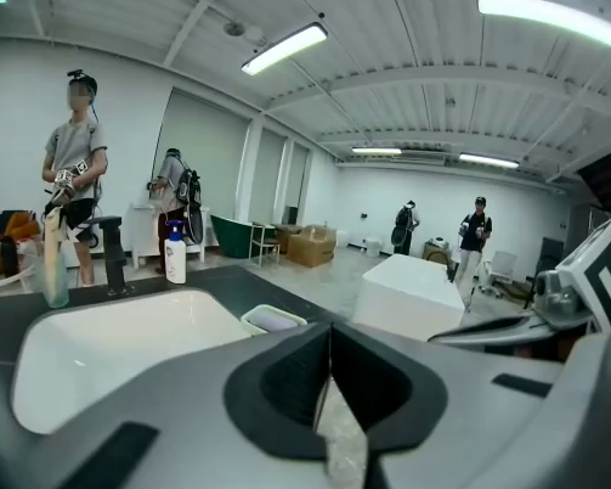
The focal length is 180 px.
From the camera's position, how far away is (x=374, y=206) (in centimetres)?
430.6

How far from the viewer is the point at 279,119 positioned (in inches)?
120.30

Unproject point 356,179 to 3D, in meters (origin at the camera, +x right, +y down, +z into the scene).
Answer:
(1.341, -1.740, 4.564)

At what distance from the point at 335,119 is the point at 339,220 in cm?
262.6

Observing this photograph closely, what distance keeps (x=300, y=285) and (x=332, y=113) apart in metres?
2.954

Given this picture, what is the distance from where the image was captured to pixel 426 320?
3.172ft

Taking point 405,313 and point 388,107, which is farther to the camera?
point 388,107

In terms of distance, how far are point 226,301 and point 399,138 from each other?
367.7 cm

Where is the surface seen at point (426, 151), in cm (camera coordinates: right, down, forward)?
(240.7, -187.2, 292.8)

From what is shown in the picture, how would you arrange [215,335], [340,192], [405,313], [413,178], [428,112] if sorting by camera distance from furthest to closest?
[340,192], [413,178], [428,112], [405,313], [215,335]

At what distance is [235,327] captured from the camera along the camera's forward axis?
348 mm

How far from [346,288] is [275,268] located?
41.30 inches

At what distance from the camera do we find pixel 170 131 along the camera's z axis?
2.090 meters

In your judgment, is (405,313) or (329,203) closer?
(405,313)

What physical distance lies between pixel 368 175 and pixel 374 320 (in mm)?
4080

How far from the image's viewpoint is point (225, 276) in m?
0.550

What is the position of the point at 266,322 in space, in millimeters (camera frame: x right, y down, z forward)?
(-77, 152, 344)

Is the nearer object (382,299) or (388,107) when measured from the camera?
(382,299)

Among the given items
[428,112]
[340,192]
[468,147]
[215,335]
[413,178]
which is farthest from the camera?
[340,192]

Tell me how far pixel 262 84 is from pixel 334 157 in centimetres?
279.8

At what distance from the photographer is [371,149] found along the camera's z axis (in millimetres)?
3351

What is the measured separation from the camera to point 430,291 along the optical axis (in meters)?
1.084

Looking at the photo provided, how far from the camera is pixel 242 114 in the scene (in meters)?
2.720
